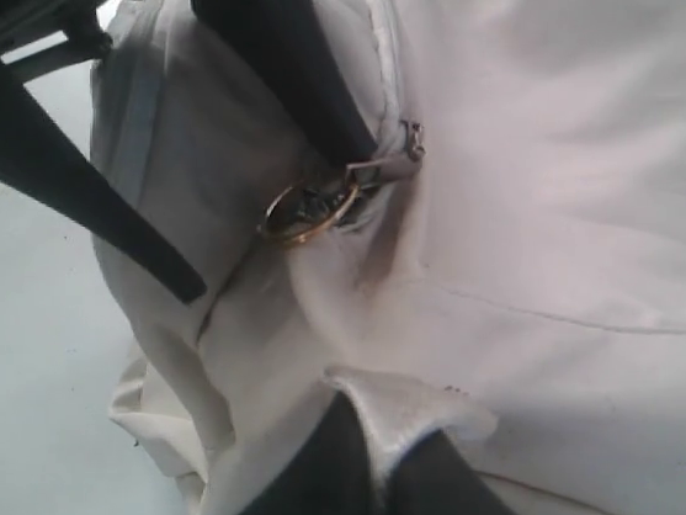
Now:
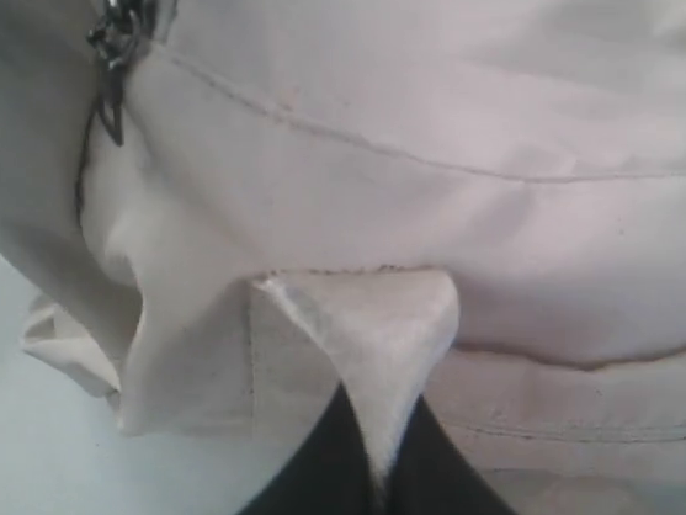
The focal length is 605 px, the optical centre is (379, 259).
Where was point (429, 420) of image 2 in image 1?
on the gripper
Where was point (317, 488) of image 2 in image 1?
on the gripper
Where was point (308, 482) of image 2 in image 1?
on the gripper
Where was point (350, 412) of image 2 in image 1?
on the gripper
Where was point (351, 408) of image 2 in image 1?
on the gripper
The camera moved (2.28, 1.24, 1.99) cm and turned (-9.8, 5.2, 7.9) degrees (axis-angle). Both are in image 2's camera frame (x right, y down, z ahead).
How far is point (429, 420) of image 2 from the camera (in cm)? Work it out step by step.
Same point in image 1: it moves with the camera, so can't triangulate
Depth ~ 9.7 cm
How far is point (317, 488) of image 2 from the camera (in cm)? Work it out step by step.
Same point in image 1: it moves with the camera, so can't triangulate
Depth ~ 7.7 cm
